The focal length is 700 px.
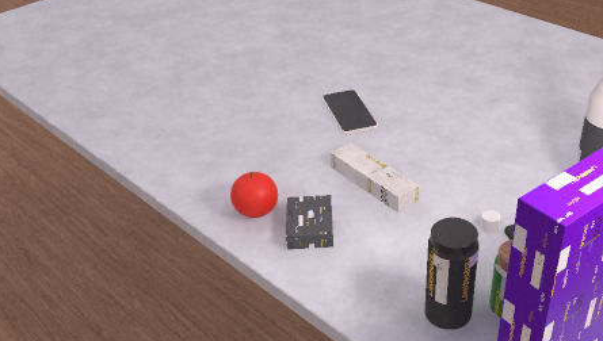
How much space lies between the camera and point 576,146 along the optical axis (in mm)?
1226

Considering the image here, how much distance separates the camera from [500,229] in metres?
1.062

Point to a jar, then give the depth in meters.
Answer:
(451, 272), 0.841 meters

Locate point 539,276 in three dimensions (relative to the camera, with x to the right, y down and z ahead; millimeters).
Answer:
(234, 104, 669)

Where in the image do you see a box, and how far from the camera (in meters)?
(376, 177), 1.138 meters

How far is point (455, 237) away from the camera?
83.3 centimetres

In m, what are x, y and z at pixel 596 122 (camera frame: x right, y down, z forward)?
(0.434, -0.071, 1.003)

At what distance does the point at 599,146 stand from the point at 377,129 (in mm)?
428

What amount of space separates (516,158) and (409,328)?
1.446 feet

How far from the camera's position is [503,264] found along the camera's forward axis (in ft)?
2.836

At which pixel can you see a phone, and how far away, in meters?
(350, 112), 1.358 meters

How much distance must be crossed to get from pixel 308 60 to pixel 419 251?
0.666 metres

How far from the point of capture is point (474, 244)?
0.830 meters

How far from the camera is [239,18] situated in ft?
5.840

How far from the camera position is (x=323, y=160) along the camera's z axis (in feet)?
4.094

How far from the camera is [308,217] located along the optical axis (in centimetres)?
107.7
